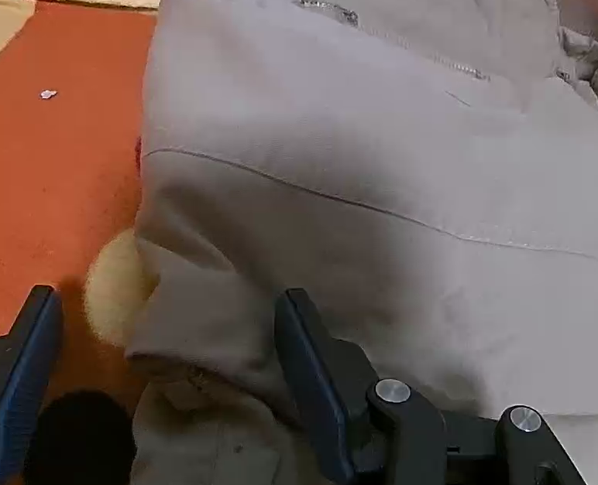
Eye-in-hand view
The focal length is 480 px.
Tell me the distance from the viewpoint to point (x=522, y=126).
7.7 in

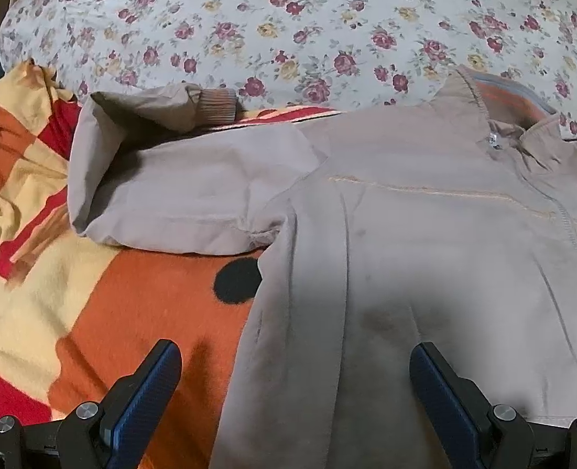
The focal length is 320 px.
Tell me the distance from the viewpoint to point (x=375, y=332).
4.7 in

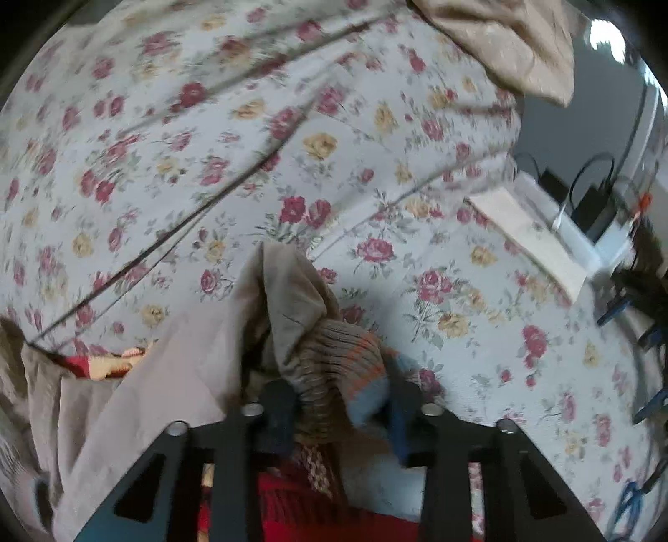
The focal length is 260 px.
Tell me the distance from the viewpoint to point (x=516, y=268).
7.3 in

